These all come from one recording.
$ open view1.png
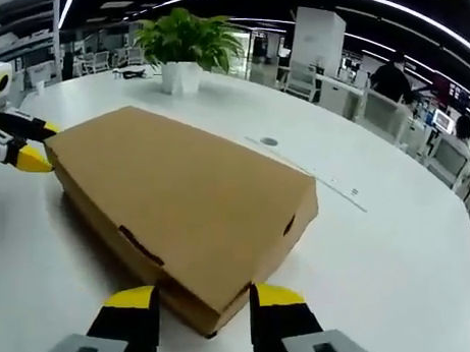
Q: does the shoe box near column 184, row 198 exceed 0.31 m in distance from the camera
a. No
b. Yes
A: a.
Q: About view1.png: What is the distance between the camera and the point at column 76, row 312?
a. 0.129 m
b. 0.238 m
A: a.
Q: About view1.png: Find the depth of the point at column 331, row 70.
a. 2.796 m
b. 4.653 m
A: b.
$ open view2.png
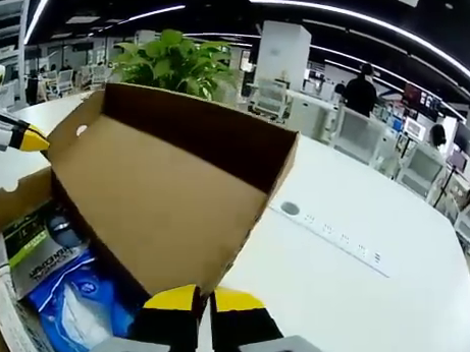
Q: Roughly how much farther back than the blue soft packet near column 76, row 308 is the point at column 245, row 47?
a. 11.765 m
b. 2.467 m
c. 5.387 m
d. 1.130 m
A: c.
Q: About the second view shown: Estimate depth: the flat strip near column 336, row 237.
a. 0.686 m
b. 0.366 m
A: b.
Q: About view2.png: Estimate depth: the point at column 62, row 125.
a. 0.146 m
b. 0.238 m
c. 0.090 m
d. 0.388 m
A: b.
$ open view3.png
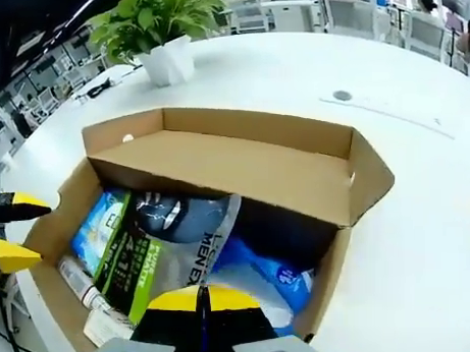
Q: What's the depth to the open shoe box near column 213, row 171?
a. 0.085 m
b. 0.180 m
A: b.
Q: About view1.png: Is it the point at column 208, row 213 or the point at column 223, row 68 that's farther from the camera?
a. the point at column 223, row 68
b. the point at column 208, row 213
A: a.
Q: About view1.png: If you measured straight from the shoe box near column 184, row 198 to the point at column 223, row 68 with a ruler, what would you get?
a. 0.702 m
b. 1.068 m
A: a.
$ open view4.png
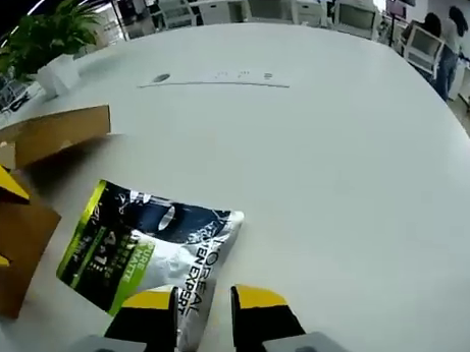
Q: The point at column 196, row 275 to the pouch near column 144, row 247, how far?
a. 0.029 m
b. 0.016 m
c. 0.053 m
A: c.
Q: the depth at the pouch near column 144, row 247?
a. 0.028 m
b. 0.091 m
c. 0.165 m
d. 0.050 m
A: c.
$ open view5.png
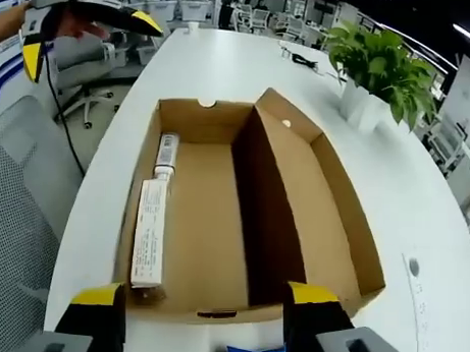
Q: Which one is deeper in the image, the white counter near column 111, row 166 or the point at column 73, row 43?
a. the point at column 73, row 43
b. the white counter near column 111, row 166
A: a.
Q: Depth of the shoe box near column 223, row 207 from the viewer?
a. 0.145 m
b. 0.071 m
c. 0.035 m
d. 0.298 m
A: d.
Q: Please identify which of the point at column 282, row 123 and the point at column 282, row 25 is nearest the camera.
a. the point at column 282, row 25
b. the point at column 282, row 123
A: b.
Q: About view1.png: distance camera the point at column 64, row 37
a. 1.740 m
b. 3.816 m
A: b.
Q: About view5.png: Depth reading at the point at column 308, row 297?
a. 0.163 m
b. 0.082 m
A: b.
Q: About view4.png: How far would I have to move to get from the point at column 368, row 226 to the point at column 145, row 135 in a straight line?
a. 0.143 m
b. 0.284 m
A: b.
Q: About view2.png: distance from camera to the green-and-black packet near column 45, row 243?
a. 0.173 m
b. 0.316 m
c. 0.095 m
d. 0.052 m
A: a.
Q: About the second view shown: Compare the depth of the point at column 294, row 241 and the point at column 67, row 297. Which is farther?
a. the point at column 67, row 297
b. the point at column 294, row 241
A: b.
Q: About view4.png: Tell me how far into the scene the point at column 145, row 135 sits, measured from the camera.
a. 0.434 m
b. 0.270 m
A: b.
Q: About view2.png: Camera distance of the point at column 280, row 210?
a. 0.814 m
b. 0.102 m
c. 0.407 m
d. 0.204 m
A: c.
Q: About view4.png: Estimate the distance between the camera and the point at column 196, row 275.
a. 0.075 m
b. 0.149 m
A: b.
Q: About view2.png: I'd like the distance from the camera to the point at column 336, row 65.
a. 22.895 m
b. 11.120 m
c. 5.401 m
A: c.
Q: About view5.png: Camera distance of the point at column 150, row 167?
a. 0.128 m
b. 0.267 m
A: b.
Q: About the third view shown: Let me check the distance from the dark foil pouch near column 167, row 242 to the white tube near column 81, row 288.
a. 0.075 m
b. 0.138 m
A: b.
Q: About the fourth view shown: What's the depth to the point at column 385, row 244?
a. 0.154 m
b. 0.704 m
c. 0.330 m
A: a.
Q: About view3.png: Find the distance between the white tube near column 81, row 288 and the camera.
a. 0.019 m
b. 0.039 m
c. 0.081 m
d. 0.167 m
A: d.
